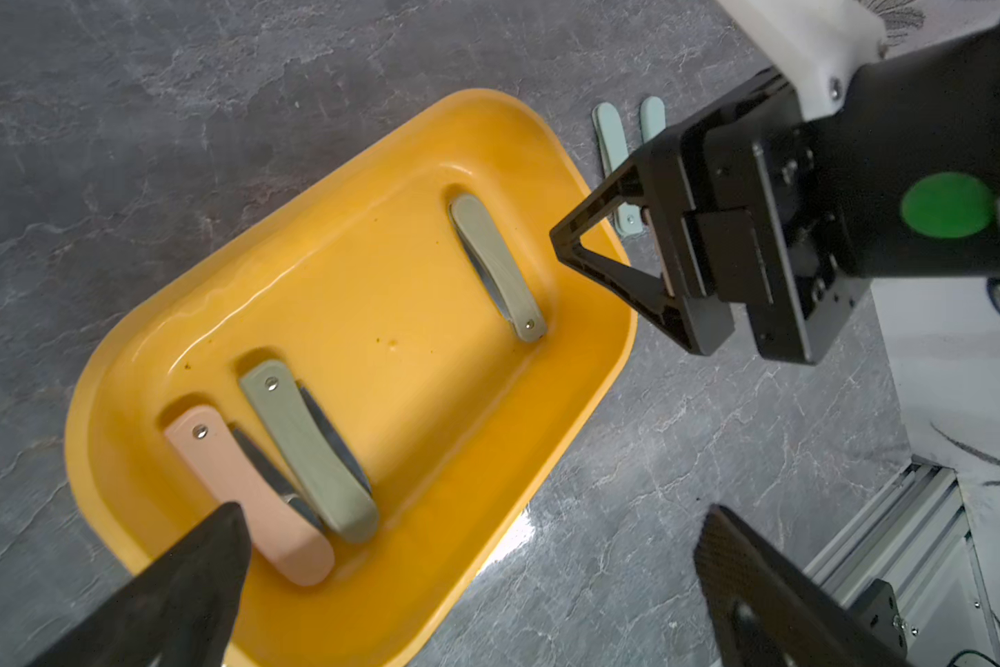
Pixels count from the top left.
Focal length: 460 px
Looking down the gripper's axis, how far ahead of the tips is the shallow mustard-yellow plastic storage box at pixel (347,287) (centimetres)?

16.0 centimetres.

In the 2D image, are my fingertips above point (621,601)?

Yes.

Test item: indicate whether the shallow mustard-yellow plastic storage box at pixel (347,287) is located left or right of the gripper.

Left.

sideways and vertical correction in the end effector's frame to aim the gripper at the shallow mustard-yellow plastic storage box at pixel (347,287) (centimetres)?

Left: 6.4 centimetres, down: 3.6 centimetres.

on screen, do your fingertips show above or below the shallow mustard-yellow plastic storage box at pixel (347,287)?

Below.

